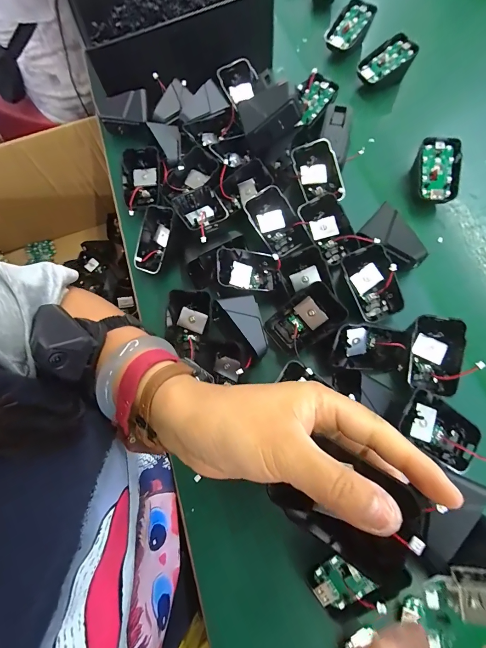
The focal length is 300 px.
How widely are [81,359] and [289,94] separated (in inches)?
12.45

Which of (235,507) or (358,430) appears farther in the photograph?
(235,507)

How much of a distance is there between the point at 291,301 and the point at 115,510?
0.658 ft

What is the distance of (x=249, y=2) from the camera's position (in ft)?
1.146

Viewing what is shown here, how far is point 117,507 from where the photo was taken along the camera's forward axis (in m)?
0.190

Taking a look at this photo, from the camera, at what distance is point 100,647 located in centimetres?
16.3

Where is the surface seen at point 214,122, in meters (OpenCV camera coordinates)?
(-0.035, -0.245, 0.365)

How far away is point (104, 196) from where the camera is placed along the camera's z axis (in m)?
0.664

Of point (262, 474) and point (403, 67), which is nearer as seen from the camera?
point (262, 474)

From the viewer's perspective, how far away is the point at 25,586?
131 millimetres

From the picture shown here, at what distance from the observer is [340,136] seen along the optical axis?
0.345 meters

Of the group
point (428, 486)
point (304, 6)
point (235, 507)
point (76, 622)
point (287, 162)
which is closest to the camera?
point (428, 486)

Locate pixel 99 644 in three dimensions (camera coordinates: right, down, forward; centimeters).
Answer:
(-7.8, 17.4, 16.3)

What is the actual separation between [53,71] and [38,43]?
5.0 centimetres

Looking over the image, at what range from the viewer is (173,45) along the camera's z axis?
1.198 feet

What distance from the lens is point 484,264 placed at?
326mm

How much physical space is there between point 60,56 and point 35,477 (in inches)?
32.85

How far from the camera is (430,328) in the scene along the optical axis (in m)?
0.268

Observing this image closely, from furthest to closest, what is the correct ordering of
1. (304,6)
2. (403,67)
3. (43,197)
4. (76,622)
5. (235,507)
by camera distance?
1. (43,197)
2. (304,6)
3. (403,67)
4. (235,507)
5. (76,622)

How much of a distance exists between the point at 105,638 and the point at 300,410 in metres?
0.169

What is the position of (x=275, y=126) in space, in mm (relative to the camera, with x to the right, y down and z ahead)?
(35, -213, 323)

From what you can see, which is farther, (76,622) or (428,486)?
(76,622)

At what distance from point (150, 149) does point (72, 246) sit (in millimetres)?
543
